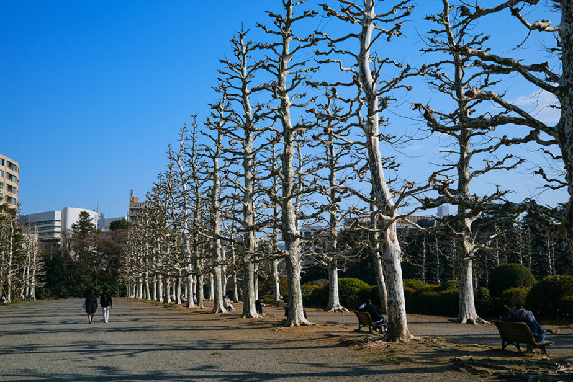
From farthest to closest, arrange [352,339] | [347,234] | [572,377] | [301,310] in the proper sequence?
[347,234], [301,310], [352,339], [572,377]

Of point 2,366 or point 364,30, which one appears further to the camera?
point 364,30

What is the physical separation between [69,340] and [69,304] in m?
39.0

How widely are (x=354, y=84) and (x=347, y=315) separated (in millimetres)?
15911

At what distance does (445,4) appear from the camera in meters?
19.2

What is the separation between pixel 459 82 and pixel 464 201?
478 inches

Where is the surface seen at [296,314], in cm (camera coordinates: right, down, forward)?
(42, 514, 1935)

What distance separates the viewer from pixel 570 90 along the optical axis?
7958 mm

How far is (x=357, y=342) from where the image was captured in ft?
44.2

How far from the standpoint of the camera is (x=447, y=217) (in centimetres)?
987

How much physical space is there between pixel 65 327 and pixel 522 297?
20.9 metres

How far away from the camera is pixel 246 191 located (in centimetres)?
2398

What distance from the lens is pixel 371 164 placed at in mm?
14335

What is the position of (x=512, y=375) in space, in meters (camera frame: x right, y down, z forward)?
(4.00, 3.27, 8.15)

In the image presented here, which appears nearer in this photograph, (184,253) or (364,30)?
(364,30)

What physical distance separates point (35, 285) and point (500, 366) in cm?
7669

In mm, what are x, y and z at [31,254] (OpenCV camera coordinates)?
(-37006, 9247, 68262)

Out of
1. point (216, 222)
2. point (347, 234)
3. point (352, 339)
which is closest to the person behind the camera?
point (352, 339)

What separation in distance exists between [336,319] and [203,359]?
12.7 m

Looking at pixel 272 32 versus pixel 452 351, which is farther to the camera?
pixel 272 32

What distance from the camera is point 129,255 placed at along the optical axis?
6303cm

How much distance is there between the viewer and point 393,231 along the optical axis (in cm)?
1384

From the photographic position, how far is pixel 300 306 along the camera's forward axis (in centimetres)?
1955
